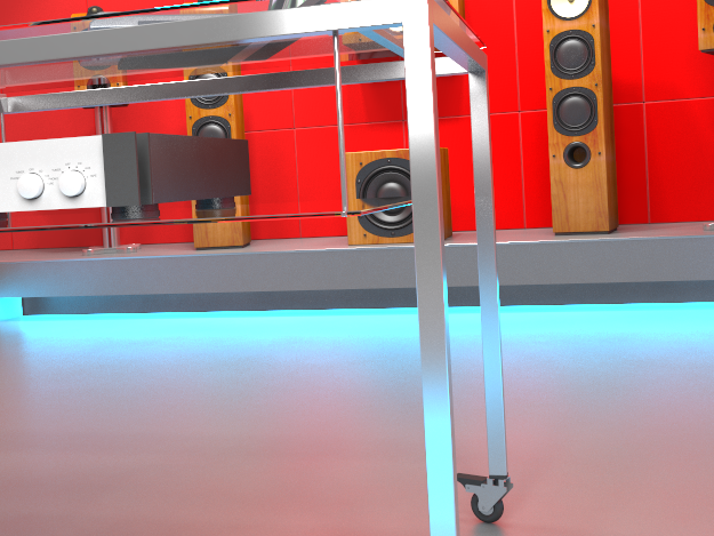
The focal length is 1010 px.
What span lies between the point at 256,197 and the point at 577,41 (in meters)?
1.63

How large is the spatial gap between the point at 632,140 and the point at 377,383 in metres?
2.20

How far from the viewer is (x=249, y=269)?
12.7 ft

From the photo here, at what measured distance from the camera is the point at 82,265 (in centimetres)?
401

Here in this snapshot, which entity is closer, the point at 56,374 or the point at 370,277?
the point at 56,374

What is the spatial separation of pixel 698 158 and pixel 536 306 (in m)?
1.03

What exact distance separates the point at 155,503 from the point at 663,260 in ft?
7.72

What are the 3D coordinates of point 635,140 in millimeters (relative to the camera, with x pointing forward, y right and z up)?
(4266, 1147, 531)

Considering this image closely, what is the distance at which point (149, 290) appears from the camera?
13.0 feet

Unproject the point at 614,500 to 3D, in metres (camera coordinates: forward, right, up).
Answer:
(1.59, 0.39, -0.35)

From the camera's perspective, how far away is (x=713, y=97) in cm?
419

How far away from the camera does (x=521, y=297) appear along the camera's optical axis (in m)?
3.84

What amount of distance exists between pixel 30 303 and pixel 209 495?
2874mm

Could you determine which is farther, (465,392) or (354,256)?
(354,256)

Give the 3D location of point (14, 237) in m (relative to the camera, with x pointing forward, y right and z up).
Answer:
(4.95, -1.71, 0.15)

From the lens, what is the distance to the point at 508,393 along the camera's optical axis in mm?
2358

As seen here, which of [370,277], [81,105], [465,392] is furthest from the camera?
[370,277]

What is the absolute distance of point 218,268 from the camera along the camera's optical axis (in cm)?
388

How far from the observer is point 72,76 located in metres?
1.45

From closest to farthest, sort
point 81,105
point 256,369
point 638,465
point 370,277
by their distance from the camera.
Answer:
point 81,105 → point 638,465 → point 256,369 → point 370,277

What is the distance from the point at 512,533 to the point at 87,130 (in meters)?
3.81

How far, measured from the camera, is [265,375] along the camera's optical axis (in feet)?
8.87
